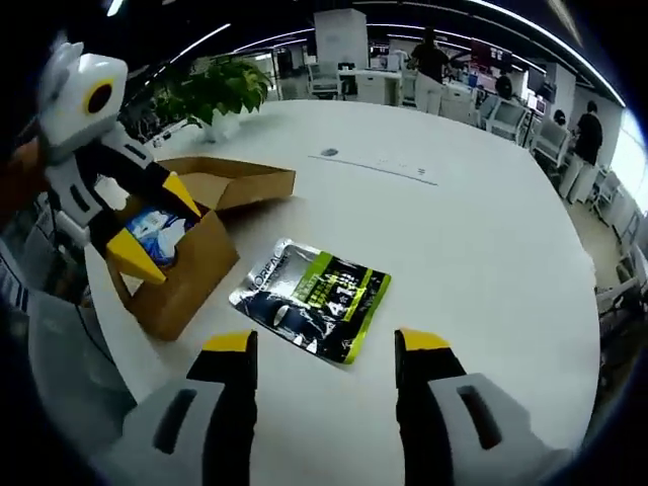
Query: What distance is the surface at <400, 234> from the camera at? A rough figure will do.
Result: About 29 centimeters.
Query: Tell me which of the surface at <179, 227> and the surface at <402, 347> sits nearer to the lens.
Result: It's the surface at <402, 347>.
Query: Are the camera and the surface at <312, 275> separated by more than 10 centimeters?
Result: yep
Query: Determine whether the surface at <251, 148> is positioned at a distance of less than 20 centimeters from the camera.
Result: nope
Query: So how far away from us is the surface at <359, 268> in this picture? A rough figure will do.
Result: It's roughly 25 centimeters from the lens.
